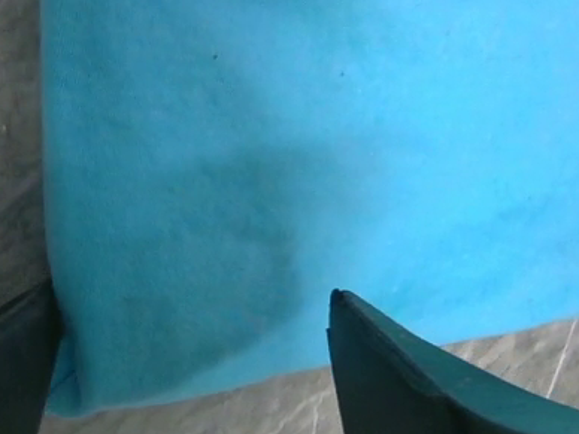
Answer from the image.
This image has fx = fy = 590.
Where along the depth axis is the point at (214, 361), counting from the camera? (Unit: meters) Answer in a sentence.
In this image, the depth of the point at (214, 361) is roughly 0.16 meters.
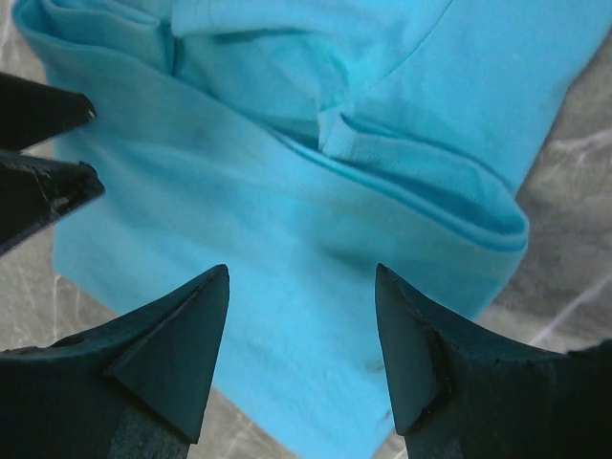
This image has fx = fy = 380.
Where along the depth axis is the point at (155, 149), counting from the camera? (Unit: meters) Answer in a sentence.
In this image, the depth of the point at (155, 149) is roughly 0.20 meters.
